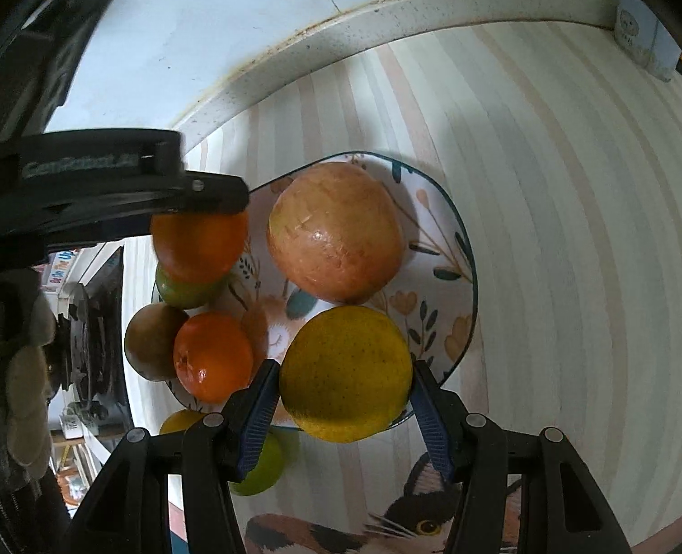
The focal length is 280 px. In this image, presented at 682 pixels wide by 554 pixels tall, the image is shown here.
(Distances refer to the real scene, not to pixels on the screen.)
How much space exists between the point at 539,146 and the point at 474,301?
0.388 feet

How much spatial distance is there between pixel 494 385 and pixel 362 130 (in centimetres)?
19.1

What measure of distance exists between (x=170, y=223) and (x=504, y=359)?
190mm

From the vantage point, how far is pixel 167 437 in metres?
0.062

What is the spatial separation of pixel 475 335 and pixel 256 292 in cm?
15.0

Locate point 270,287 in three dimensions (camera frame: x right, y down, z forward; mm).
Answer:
(-50, 7, 193)

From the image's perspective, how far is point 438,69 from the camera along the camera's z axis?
0.168 metres

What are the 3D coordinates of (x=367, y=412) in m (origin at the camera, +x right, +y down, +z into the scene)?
(0.009, 0.047, 0.089)

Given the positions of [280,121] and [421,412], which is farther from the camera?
[280,121]

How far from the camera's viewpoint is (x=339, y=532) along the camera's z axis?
0.481 feet

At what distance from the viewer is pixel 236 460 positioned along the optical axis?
0.058 meters

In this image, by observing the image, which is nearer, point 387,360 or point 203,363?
point 387,360

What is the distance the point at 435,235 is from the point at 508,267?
4.7 centimetres

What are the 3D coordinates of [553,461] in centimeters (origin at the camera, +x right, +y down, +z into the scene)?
(5.6, 4.7, 4.5)

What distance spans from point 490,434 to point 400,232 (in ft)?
0.298

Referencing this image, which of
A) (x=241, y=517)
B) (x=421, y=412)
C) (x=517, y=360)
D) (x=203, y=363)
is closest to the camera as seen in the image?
(x=421, y=412)

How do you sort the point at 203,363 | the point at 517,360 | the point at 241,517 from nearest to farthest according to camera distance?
1. the point at 517,360
2. the point at 203,363
3. the point at 241,517

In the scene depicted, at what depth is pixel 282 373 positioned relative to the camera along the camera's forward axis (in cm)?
10.1

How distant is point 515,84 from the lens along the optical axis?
0.456ft

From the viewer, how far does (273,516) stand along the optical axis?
173mm

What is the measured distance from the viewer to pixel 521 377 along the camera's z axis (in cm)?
12.1

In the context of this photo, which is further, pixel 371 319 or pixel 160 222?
pixel 160 222

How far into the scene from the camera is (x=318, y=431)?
93 mm
